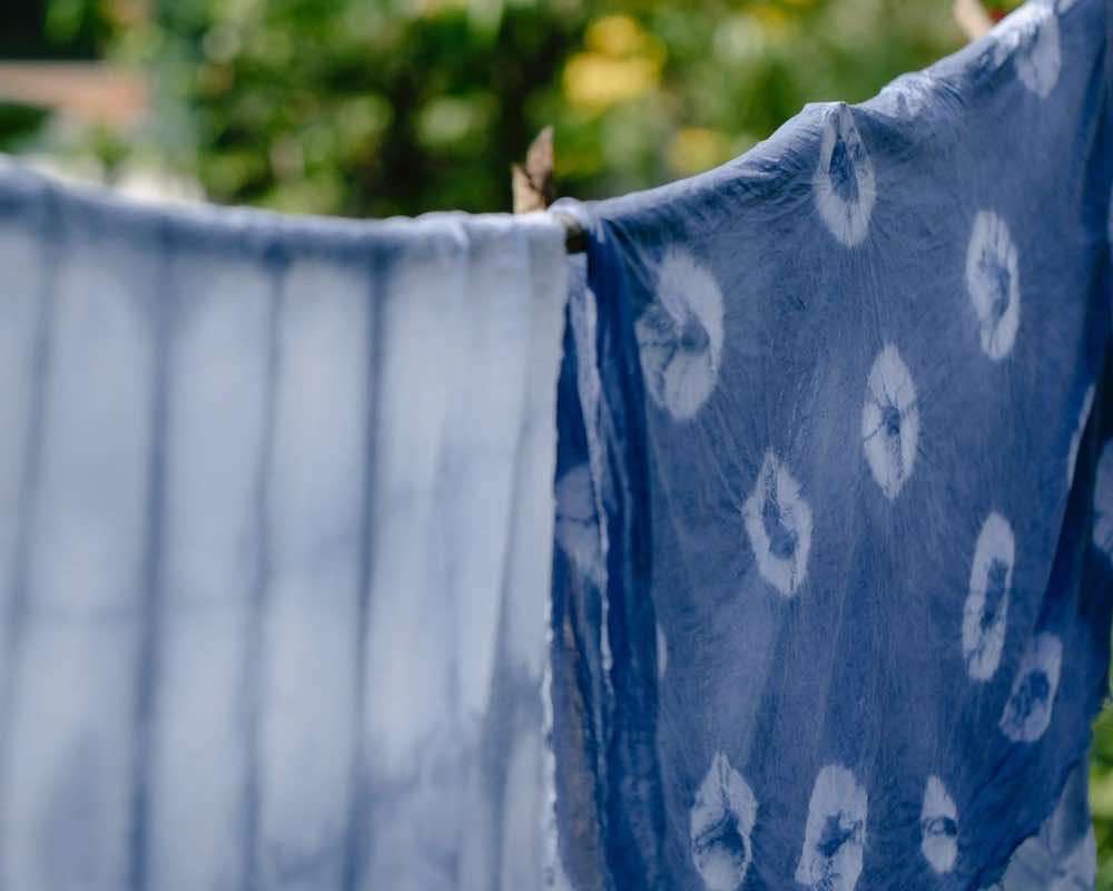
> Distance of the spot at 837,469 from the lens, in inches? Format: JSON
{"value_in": 43.9}
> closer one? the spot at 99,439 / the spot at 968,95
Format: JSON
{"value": "spot at 99,439"}
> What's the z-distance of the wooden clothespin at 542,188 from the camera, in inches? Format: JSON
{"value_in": 41.8}
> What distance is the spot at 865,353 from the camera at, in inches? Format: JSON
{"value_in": 44.4}
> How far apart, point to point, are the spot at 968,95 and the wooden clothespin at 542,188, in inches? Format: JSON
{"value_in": 10.7}
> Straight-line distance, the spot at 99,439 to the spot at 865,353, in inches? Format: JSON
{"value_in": 17.7}
